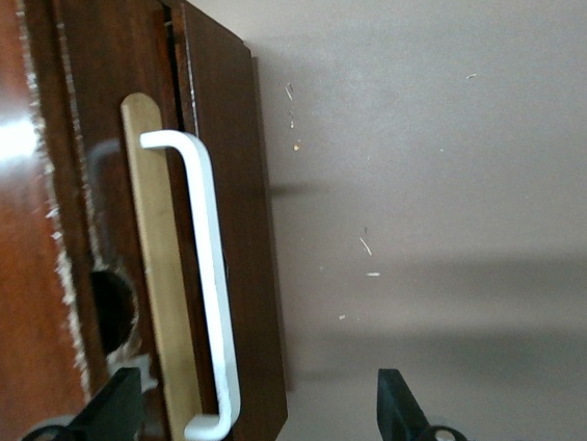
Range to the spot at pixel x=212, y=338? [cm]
20.0

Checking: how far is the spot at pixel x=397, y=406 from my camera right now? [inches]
4.8

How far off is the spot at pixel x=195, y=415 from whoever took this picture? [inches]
8.7

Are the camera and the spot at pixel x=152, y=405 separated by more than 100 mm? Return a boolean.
true

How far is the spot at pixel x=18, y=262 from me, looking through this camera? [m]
0.165

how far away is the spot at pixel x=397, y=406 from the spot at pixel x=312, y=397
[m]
0.267

